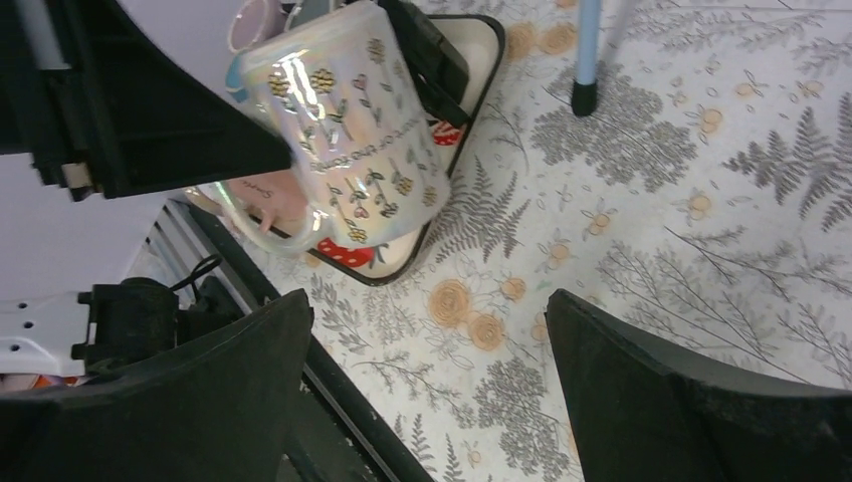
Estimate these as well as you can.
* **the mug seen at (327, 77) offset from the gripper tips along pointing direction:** 11.3 centimetres.
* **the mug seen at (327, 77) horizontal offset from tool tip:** Left by 4.9 centimetres.
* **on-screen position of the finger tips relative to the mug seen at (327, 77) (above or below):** Below.
